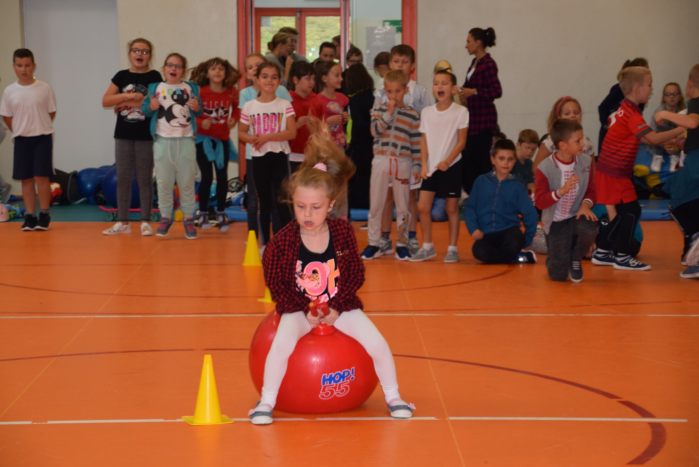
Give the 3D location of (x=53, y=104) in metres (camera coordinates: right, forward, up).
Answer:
(-3.33, 8.14, 1.45)

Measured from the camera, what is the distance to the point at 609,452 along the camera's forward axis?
2641 millimetres

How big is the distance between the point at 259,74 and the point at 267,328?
397 cm

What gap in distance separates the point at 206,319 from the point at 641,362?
258 cm

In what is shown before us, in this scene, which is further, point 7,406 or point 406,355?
point 406,355

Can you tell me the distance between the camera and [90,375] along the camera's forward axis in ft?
11.5

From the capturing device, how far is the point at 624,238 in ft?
20.5

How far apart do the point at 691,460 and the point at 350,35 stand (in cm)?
989

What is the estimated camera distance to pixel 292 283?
3102 mm

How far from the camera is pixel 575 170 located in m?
5.85

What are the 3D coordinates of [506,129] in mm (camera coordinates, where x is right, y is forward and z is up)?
(2489, 11445, 1646)

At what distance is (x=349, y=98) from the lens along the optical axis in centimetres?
787

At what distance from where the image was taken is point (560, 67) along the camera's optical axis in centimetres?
1134

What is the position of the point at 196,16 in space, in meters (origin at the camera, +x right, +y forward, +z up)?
(-2.38, 11.26, 3.37)

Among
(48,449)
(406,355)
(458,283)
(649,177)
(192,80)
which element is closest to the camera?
(48,449)

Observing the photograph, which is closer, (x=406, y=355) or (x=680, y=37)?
(x=406, y=355)

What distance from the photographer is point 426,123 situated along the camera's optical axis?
6.50 meters

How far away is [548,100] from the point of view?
1139 centimetres

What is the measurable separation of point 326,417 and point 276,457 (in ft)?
1.43

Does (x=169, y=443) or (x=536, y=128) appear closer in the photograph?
(x=169, y=443)

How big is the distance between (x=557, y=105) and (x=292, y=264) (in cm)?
485

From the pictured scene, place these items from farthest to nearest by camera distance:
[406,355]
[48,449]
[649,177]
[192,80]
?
[649,177] → [192,80] → [406,355] → [48,449]

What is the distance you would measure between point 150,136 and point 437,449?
6.04 metres
